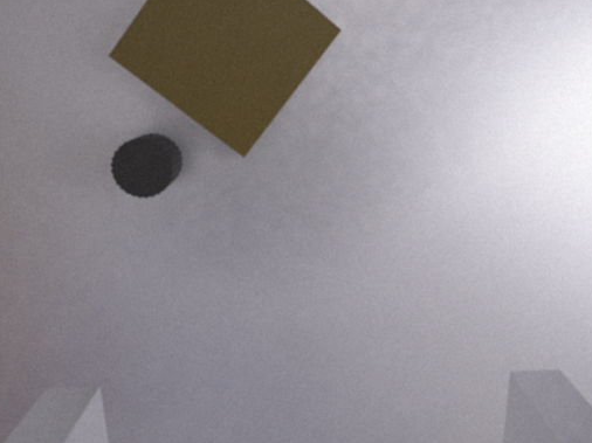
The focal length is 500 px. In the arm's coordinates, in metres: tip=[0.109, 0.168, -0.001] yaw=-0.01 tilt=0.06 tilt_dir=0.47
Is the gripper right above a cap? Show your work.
Cap: at (146, 165)
Going straight down, the gripper lands at: (292, 271)
Offset right in the picture ≈ -0.052 m
Offset up in the picture ≈ 0.051 m
Picture right, in the arm's axes = (cos(yaw), sin(yaw)) = (cos(-0.01), sin(-0.01)) = (1.000, -0.010)
Picture up, in the arm's axes = (-sin(yaw), cos(yaw)) = (0.010, 1.000)
Move = offset right * picture right + offset up * picture up = -0.052 * (1.000, -0.010) + 0.051 * (0.010, 1.000) = (-0.051, 0.052) m
Target = tip + move = (0.109, 0.168) + (-0.051, 0.052) = (0.058, 0.220) m
Length of the move = sqrt((-0.051)^2 + 0.052^2) = 0.073 m
Lined up (within 0.02 m)? 0.073 >= 0.02, so no
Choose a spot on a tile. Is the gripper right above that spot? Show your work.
Tile: at (225, 37)
Going straight down, the gripper lands at: (292, 271)
Offset right in the picture ≈ -0.022 m
Offset up in the picture ≈ 0.095 m
Picture right, in the arm's axes = (cos(yaw), sin(yaw)) = (cos(-0.01), sin(-0.01)) = (1.000, -0.010)
Picture up, in the arm's axes = (-sin(yaw), cos(yaw)) = (0.010, 1.000)
Move = offset right * picture right + offset up * picture up = -0.022 * (1.000, -0.010) + 0.095 * (0.010, 1.000) = (-0.021, 0.095) m
Target = tip + move = (0.109, 0.168) + (-0.021, 0.095) = (0.088, 0.263) m
Length of the move = sqrt((-0.021)^2 + 0.095^2) = 0.097 m
Lined up (within 0.02 m)? 0.097 >= 0.02, so no
